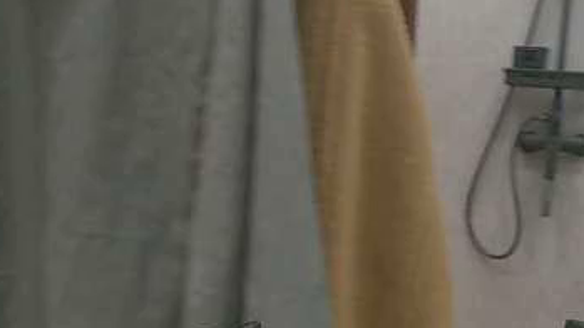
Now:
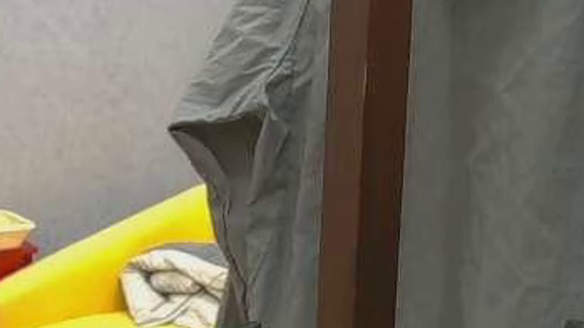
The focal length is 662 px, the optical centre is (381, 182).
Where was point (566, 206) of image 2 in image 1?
[115, 162]
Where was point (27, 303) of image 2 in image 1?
out of view
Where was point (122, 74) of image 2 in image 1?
out of view
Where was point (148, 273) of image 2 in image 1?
out of view
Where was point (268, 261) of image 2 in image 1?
out of view
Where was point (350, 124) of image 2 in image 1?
out of view
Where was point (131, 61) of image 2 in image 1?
out of view
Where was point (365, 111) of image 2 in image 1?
out of view
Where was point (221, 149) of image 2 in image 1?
out of view
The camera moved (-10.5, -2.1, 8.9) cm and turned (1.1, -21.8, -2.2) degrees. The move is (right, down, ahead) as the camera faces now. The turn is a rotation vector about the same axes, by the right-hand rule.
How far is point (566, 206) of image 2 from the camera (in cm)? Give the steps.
Match in image 1: (115, 162)
Lens distortion: small
Without the rotation = (115, 162) rotated by (-1.1, 21.8, 2.2) degrees = (381, 171)
Shift in x = 381 - 566 = -185 px
Pixels from centre = 381 - 381 = 0 px
Depth = (focal length × move right - pixels from centre × move ahead) / shift = (662 × (-10.5) - 0 × 8.9) / (-185) = (-6951 - 0) / (-185) = -6951 / (-185) = 37.6 cm
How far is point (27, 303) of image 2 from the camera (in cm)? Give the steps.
Match in image 1: out of view, so can't triangulate
Depth ≈ 157.1 cm
